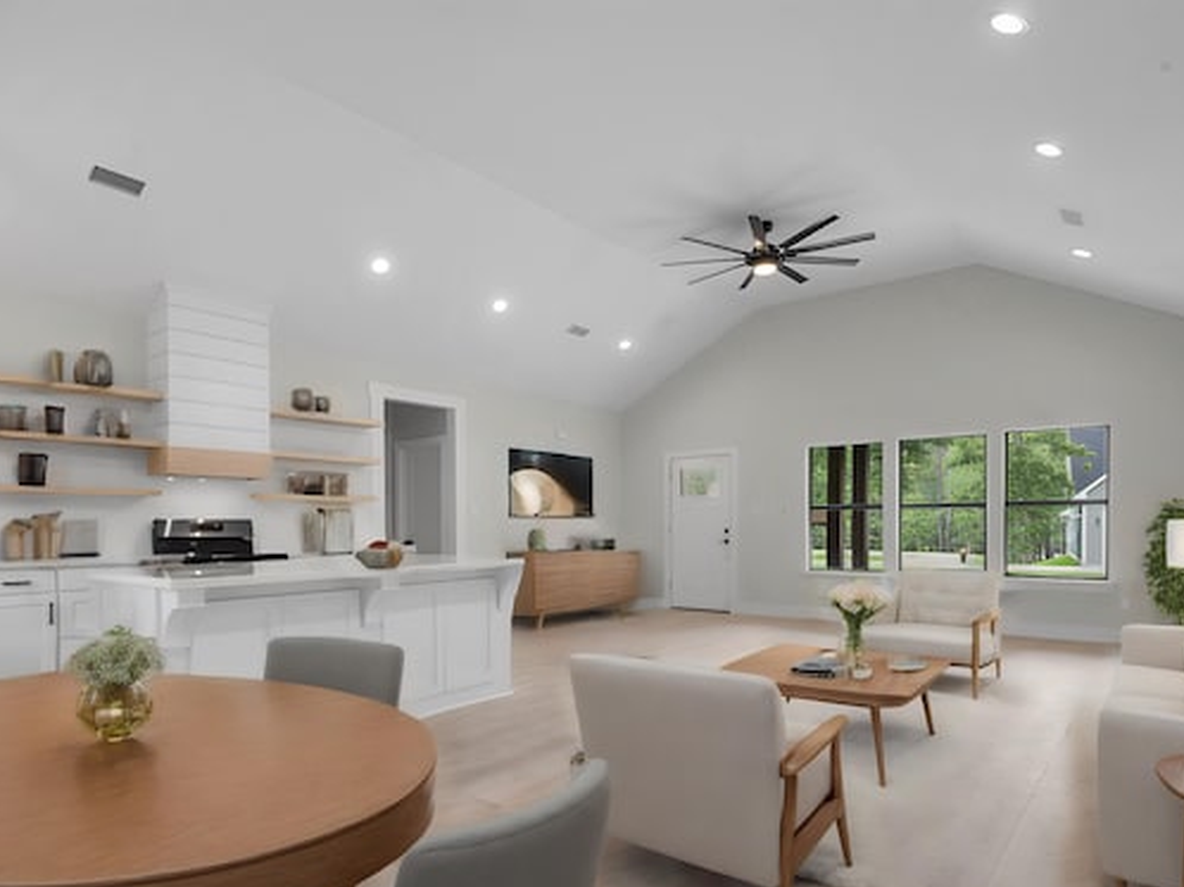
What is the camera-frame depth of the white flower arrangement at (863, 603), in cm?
387.1
